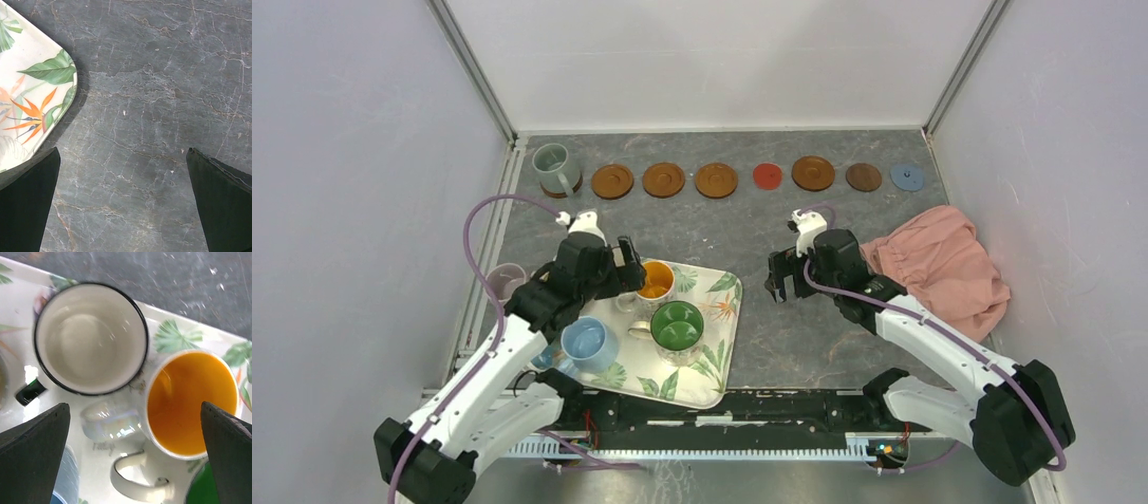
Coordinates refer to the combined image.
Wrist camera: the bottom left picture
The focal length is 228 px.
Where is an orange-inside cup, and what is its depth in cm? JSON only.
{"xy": [192, 401], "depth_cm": 24.5}
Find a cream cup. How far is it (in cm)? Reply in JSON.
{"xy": [90, 338], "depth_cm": 26.7}
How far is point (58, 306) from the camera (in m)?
0.173
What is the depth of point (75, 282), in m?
0.261
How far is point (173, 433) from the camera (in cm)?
22.4
